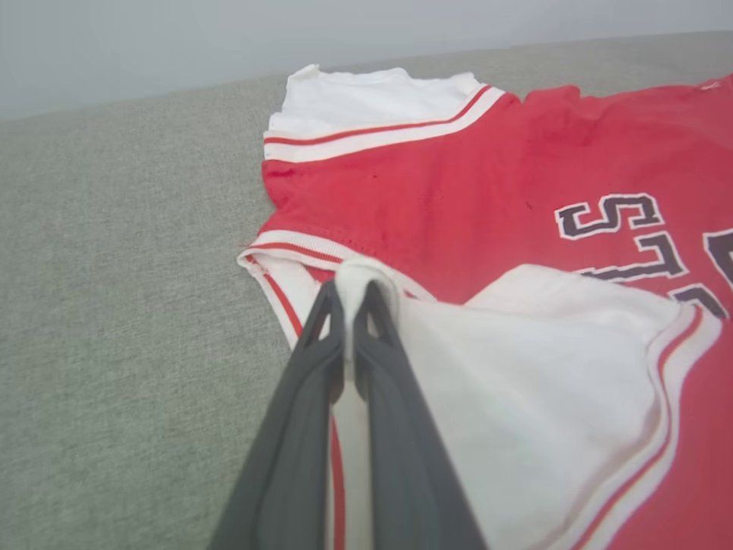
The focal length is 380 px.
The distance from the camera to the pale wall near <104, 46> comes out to 37 centimeters.
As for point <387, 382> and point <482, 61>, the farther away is point <482, 61>.
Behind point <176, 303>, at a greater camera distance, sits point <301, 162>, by 4 centimeters.
